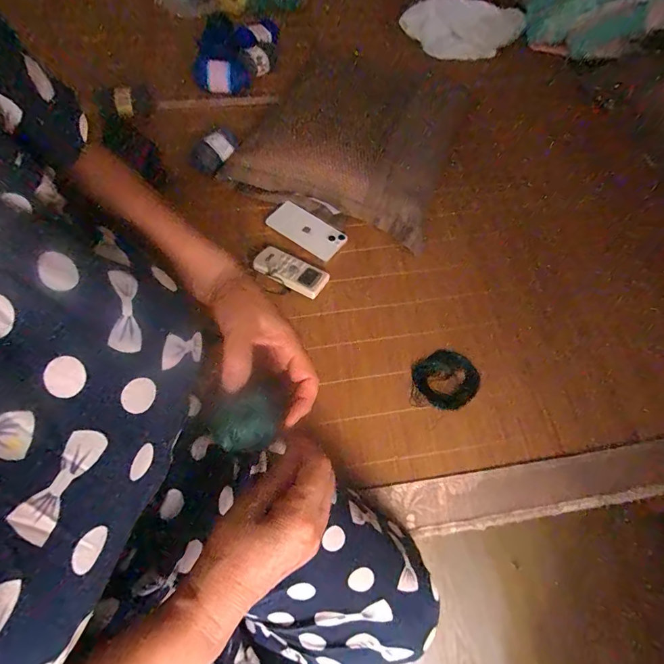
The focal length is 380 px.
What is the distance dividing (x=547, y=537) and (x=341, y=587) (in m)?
0.728

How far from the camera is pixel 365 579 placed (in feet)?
1.230

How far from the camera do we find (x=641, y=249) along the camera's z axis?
0.474 m

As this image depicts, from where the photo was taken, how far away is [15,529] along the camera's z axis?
0.603 ft

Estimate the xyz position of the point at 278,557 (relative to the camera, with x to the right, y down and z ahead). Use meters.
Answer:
(-0.035, 0.149, 0.251)

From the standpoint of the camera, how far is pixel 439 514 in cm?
48.7

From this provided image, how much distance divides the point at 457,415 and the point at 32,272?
0.503 metres

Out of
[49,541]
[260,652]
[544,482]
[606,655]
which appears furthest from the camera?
[606,655]

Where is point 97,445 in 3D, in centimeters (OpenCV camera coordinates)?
(-13.7, 6.7, 22.1)

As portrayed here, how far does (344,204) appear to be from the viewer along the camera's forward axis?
0.714 metres

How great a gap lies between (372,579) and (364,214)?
1.880 ft

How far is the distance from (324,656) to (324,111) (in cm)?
83.0

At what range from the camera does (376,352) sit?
58.2 cm

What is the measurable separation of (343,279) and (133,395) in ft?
1.522

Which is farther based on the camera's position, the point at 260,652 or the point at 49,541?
the point at 260,652

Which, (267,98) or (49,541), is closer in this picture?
(49,541)

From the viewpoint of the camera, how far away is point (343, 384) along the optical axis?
569 mm

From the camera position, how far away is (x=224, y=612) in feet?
0.788

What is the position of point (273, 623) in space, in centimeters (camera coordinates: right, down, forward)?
(-5.9, 29.2, 37.9)

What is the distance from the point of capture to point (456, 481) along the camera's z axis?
19.83 inches

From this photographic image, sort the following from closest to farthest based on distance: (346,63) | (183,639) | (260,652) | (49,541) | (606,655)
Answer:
(49,541)
(183,639)
(260,652)
(346,63)
(606,655)

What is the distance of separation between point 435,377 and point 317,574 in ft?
1.013

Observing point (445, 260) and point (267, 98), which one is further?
point (267, 98)
